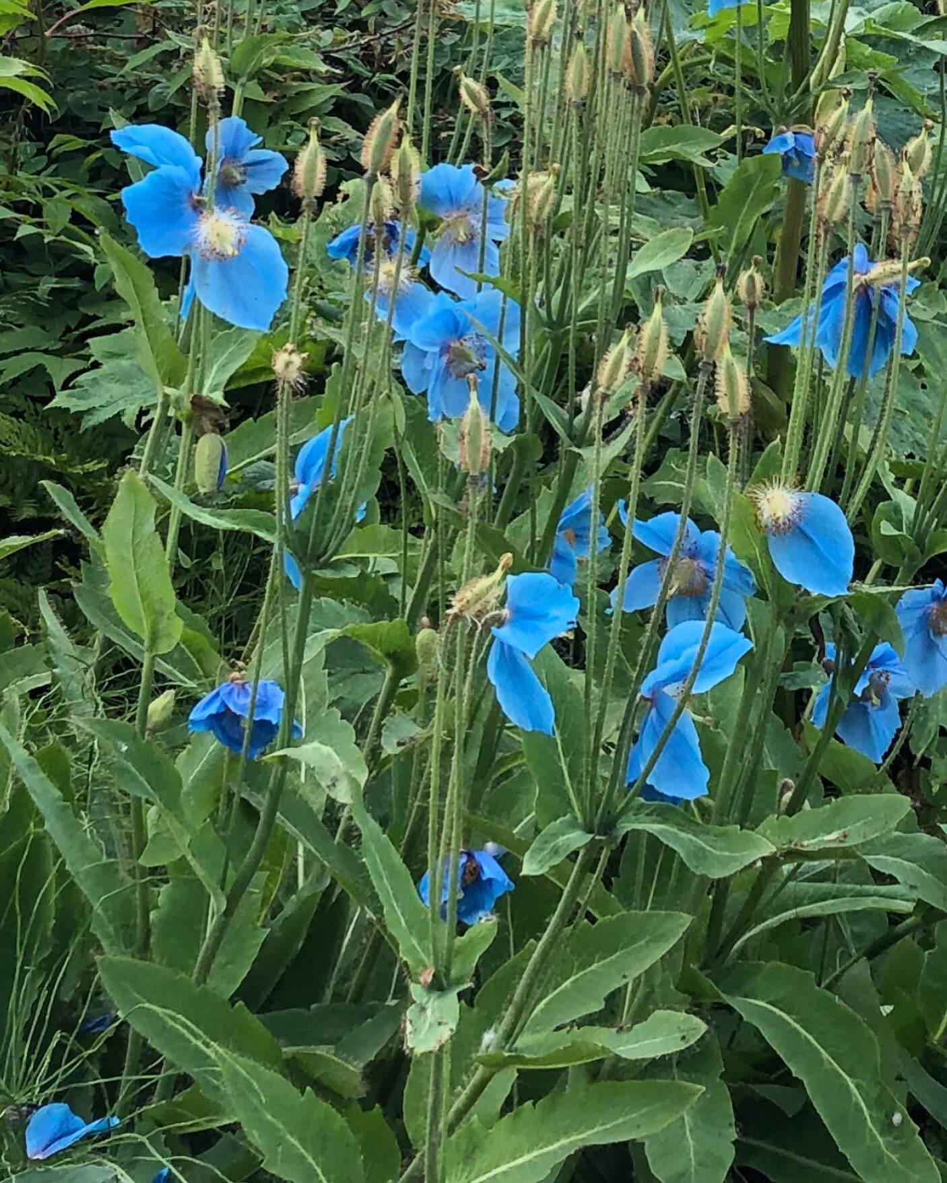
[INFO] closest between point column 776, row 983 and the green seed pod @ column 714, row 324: green seed pod @ column 714, row 324
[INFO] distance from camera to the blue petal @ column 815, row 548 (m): 0.813
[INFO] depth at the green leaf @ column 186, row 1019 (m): 0.798
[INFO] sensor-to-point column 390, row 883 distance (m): 0.741
